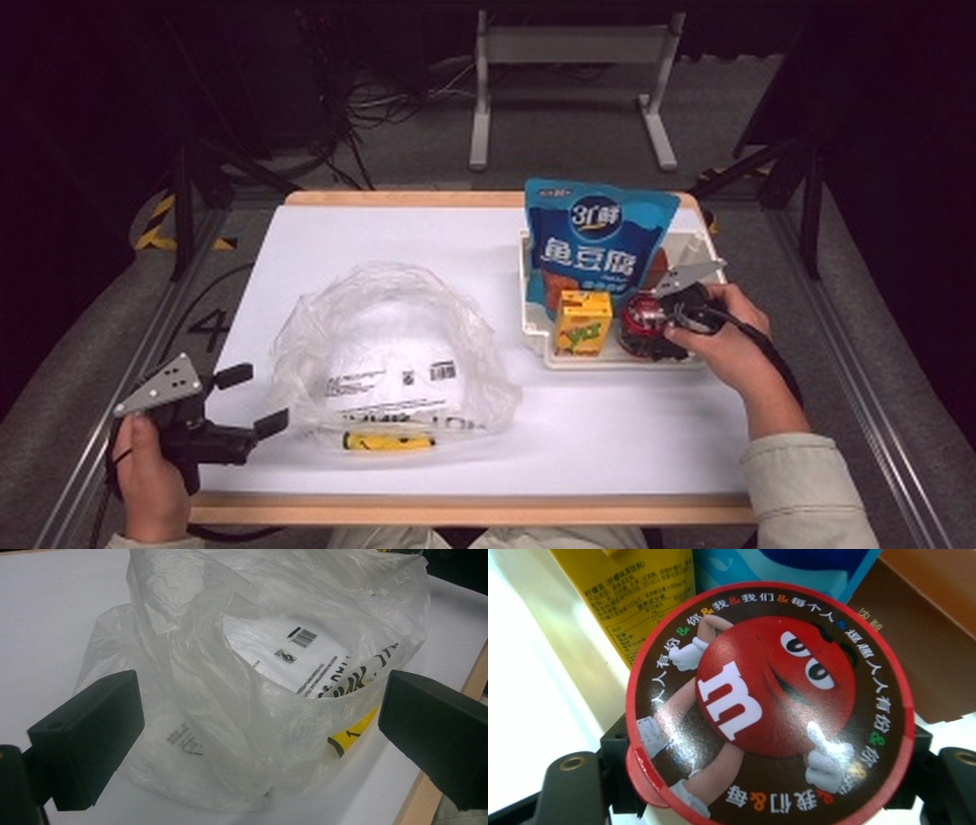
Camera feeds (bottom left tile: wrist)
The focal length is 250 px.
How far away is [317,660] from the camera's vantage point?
28.3 cm

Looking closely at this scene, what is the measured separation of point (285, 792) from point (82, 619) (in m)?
0.27

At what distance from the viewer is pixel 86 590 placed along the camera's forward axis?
1.001 feet

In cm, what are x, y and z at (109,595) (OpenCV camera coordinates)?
(-16.7, -11.4, 30.8)

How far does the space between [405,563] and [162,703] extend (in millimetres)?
273

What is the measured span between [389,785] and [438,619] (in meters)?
0.37

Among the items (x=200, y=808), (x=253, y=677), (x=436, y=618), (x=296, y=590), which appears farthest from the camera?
(x=436, y=618)

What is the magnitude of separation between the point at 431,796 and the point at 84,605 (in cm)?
38.6

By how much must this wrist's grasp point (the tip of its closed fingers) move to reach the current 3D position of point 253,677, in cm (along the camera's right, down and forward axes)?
(-0.5, -0.7, 0.6)

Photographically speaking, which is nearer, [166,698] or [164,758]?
[164,758]

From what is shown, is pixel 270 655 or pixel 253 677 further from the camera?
pixel 270 655

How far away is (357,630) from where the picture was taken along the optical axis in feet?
1.00

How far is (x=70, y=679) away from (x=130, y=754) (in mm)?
93

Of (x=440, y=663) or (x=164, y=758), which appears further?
(x=440, y=663)

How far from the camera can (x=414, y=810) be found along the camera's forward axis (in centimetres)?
18.1

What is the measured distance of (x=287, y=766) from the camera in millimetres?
108

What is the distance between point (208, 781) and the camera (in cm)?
17.3

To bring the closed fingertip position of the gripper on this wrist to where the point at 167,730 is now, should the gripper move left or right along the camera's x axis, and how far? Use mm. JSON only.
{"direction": "left", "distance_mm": 70}

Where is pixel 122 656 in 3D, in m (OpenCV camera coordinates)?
(-0.110, -0.028, 0.225)

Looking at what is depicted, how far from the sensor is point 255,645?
0.28 metres

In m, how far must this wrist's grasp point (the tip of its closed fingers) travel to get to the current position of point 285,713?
0.02

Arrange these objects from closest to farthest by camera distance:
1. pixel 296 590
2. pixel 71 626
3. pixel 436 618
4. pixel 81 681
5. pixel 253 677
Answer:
pixel 253 677, pixel 81 681, pixel 71 626, pixel 296 590, pixel 436 618

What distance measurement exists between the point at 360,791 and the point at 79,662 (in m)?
0.26

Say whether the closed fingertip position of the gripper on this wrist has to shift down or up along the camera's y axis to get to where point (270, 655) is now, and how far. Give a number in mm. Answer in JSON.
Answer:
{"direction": "up", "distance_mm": 37}

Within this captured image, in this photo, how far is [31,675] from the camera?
20.7 cm

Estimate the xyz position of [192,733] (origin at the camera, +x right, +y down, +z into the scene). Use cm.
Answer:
(-4.0, 3.7, 19.6)

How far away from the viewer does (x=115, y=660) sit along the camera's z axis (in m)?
0.22
